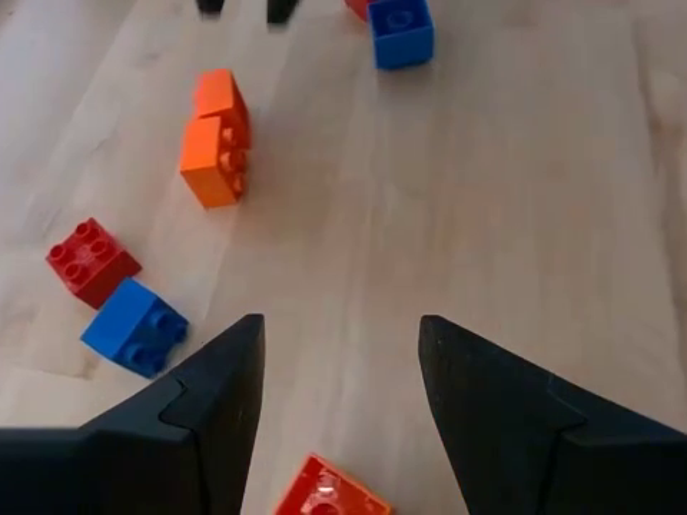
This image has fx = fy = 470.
Q1. If I drag the small blue block at (138, 328) straight toward the small orange block at (325, 492), which way does it move in the image, right or left?
A1. right

Q2. If the small orange block at (325, 492) were perfectly sharp in this shot, would any blur on the red block at (92, 263) come from it being in front of the focus or behind the focus?
A2. behind the focus

Q3. If this photo were flipped vertically, which side of the small orange block at (325, 492) would the red block at (92, 263) appear on, right or left?
A3. left

Q4. Cutting a taut straight cable from the camera to each object, which object, the red block at (92, 263) or the small orange block at (325, 492), gets the shorter cable?
A4. the small orange block

Q5. In standard image coordinates, where y grows downward, which of the red block at (92, 263) or the small orange block at (325, 492) has the larger y value?
A5. the small orange block

